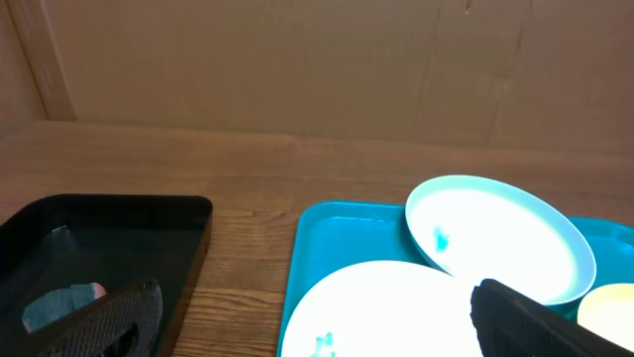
- fingertip distance (the black tray located at (x=109, y=239)): 0.33 m
- fingertip distance (the turquoise tray located at (x=351, y=232)): 0.27 m
